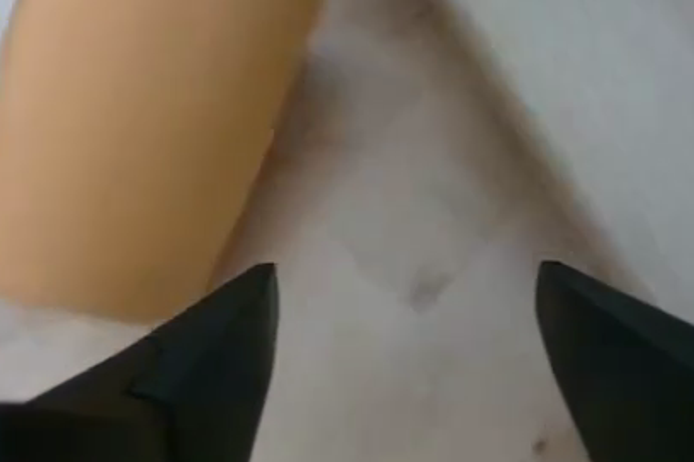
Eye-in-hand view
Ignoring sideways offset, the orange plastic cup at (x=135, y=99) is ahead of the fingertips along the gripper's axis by 26 millimeters.
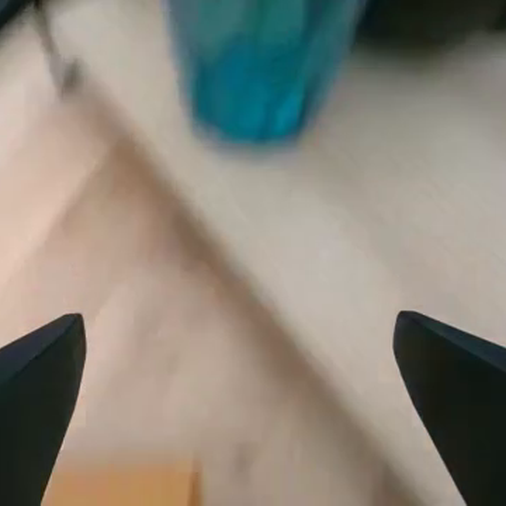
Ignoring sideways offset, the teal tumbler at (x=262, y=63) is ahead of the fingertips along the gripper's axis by 75 millimeters.
